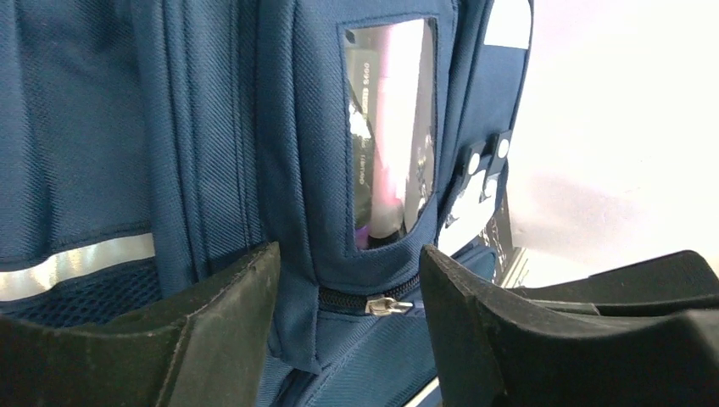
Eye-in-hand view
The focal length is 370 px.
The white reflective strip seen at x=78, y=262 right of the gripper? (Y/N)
N
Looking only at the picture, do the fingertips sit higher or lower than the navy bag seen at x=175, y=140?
lower
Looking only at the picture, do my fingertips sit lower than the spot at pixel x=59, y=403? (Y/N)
N
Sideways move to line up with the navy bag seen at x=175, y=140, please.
left 52 mm
